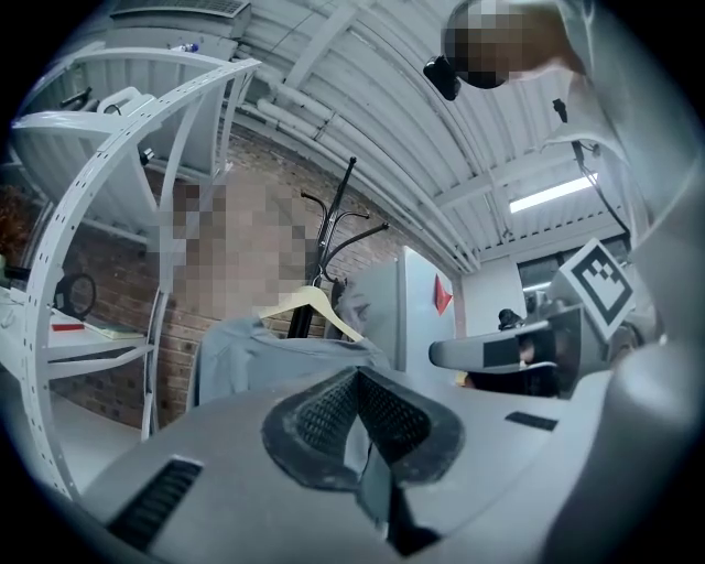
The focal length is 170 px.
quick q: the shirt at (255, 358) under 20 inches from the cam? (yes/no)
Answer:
yes
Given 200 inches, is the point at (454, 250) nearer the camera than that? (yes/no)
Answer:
yes
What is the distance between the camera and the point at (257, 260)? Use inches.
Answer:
roughly 32.8 inches
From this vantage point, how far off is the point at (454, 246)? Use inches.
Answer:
roughly 88.2 inches
